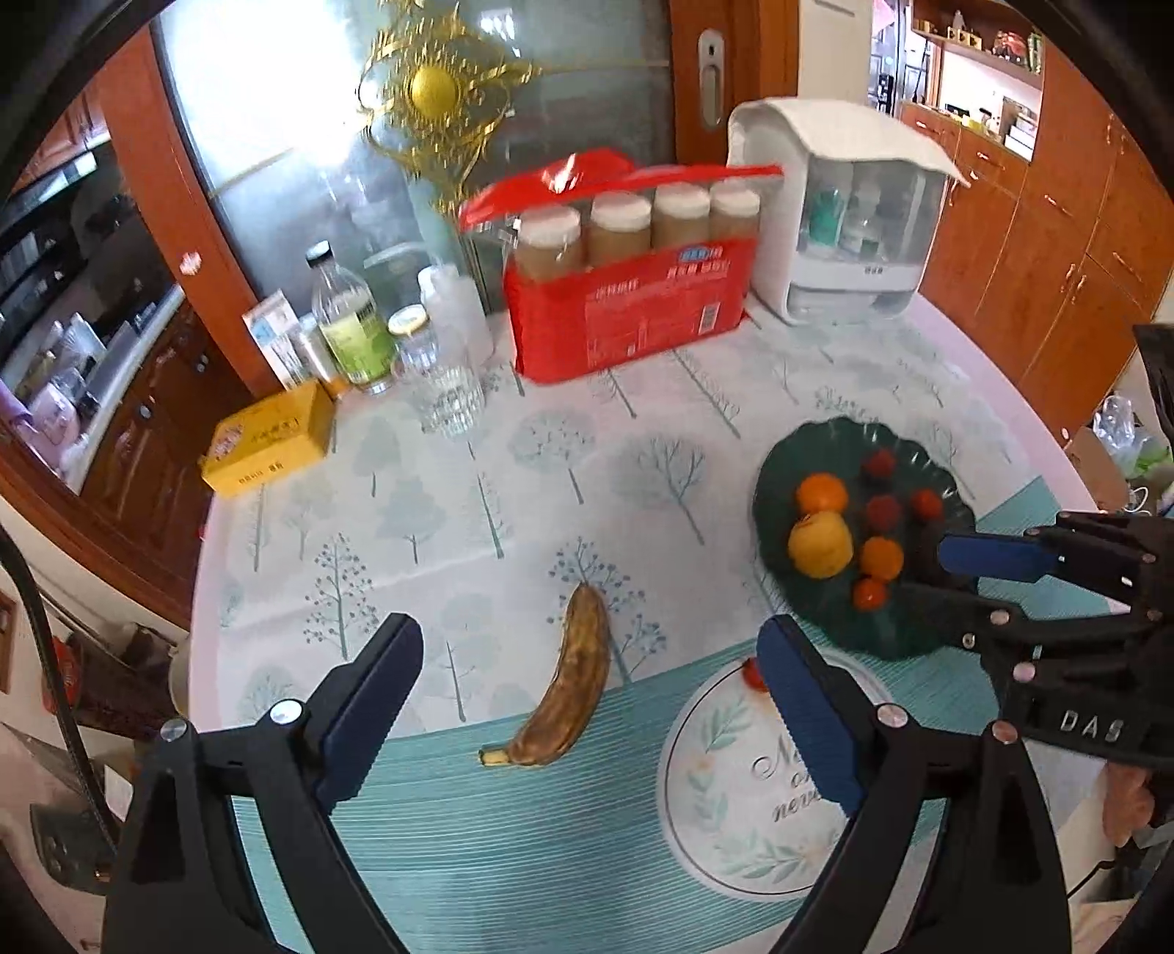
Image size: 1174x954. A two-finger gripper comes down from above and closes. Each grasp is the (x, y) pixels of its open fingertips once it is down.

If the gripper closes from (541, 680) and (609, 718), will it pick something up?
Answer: Yes

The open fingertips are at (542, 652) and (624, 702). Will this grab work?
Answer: Yes

